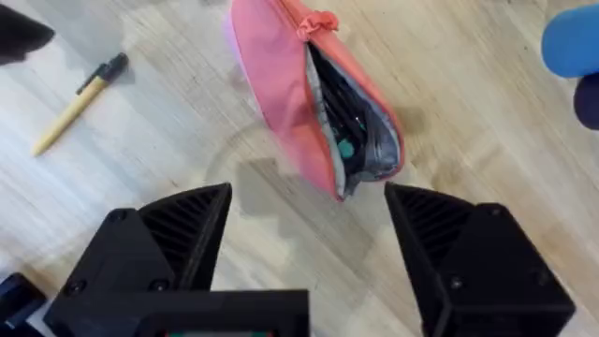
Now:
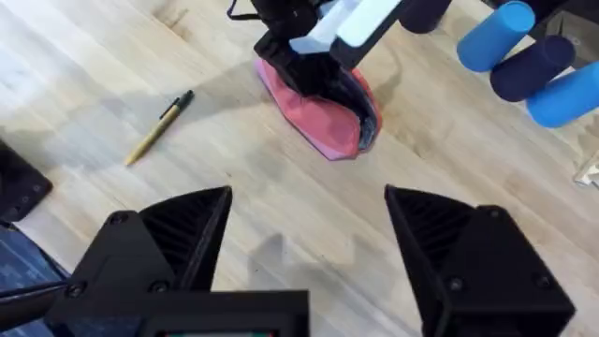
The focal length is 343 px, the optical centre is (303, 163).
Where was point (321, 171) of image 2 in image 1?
[299, 194]
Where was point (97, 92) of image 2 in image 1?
out of view
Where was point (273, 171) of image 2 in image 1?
[234, 187]
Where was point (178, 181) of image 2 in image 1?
[104, 183]
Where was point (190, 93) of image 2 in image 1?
[122, 58]
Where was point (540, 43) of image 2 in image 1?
out of view
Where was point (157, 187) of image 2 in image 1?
[76, 188]
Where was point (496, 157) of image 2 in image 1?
[541, 204]
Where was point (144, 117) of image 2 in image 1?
[54, 86]
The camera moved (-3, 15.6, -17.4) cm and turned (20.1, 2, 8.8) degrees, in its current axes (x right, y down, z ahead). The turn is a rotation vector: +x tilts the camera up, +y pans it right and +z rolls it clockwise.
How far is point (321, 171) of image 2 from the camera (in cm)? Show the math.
Same point in image 1: (299, 194)
Lens distortion: small
With the camera's turn undone = (299, 194) rotated by (-20.1, -2, -8.8) degrees = (301, 326)
Parallax in y = 326 - 171 = 155 px
Pixels from centre = 326 - 163 = 163 px
Depth = (focal length * move down - pixels from centre * move ahead) / parallax = (343 * 15.6 - 163 * (-17.4)) / 155 = (5350.8 - (-2836.2)) / 155 = 8187 / 155 = 52.8 cm
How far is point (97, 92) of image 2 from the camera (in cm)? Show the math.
Same point in image 1: out of view, so can't triangulate
Estimated depth ≈ 52.3 cm
